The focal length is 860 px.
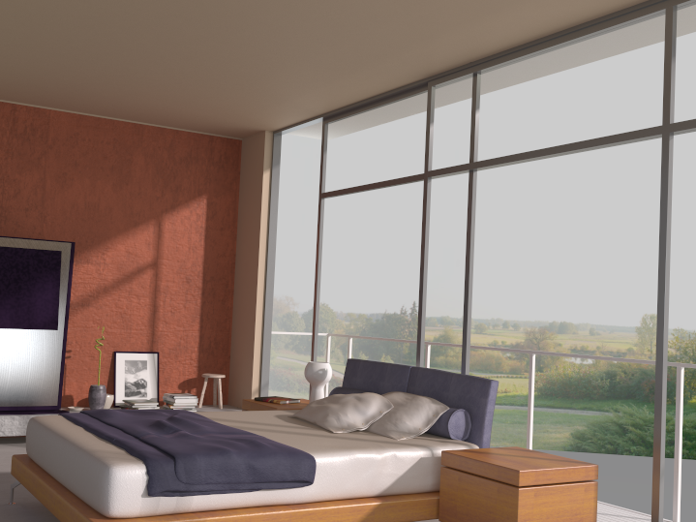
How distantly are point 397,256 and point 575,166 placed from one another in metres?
5.83

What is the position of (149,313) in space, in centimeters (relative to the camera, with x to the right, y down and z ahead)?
(-203, 54, 880)

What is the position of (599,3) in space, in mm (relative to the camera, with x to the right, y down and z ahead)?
(1457, -1490, 4976)

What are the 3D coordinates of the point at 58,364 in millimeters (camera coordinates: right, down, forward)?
(-2648, 948, 7864)

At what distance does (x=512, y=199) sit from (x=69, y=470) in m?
22.0

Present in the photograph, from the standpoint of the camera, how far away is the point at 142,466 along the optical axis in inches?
157

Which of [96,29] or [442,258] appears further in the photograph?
[442,258]

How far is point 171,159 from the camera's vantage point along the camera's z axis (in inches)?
353

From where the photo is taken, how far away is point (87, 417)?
17.5ft

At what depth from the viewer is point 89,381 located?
27.8ft

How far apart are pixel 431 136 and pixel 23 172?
159 inches

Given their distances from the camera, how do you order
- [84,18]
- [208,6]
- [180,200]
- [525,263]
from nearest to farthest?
[208,6] → [84,18] → [180,200] → [525,263]

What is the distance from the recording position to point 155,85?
732 centimetres

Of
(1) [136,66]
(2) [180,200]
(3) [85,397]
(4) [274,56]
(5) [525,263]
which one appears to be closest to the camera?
(4) [274,56]

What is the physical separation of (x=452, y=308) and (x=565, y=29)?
20145 mm

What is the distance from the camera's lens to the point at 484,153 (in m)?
25.5

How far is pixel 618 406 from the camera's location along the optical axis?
2446 centimetres

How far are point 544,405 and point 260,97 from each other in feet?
63.0

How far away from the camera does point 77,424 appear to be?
5063 mm

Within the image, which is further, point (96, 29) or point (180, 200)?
point (180, 200)

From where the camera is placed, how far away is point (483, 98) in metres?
25.6

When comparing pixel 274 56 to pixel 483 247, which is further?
pixel 483 247

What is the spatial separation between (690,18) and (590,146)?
96 centimetres
